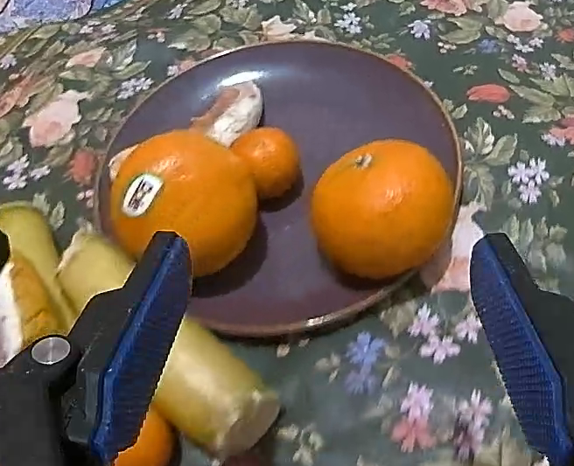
What's the depth to the spot at pixel (343, 122)? A rough figure will do. 31cm
What's the depth to the spot at pixel (459, 246)? A rough figure will do. 25cm
Find which of the spot at pixel (98, 434) and the spot at pixel (437, 72) lies farther from the camera. the spot at pixel (437, 72)
Which of the spot at pixel (10, 101) and the spot at pixel (455, 106) is at the greater distance from the camera? the spot at pixel (10, 101)
